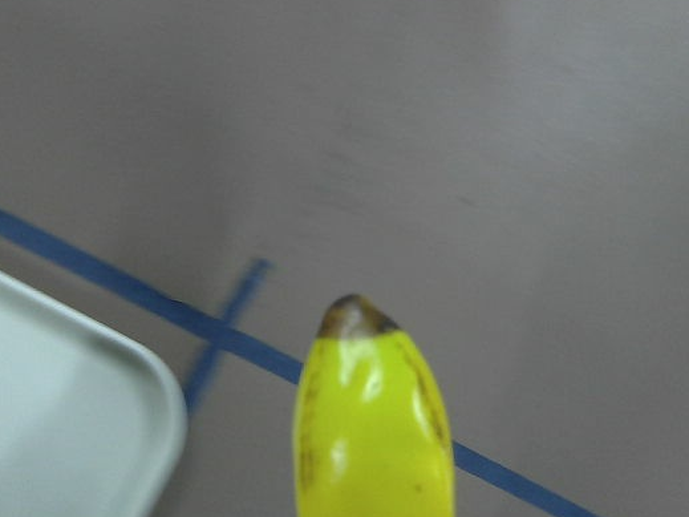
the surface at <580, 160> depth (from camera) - 0.342 m
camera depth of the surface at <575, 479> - 0.336 m
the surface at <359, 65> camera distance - 0.299 m
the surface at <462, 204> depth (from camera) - 0.316 m
